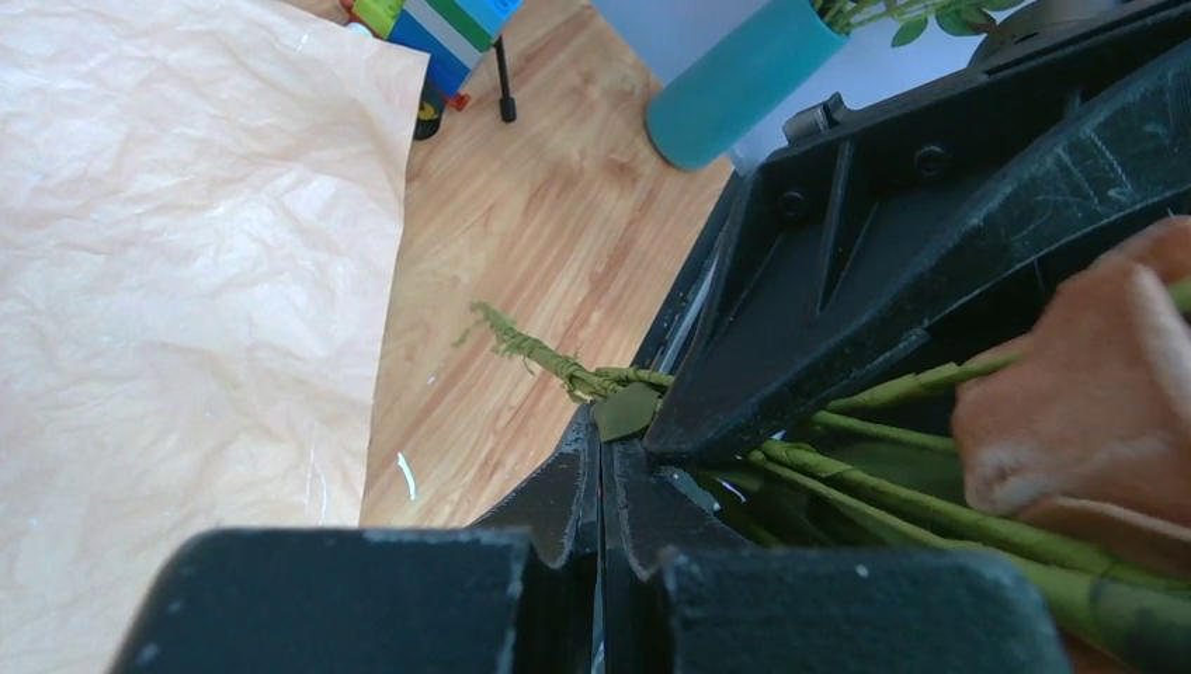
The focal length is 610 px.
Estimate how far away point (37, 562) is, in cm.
29.9
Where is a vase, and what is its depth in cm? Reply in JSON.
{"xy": [742, 77], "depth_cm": 59.0}
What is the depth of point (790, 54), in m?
0.554
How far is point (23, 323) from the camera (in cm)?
31.9
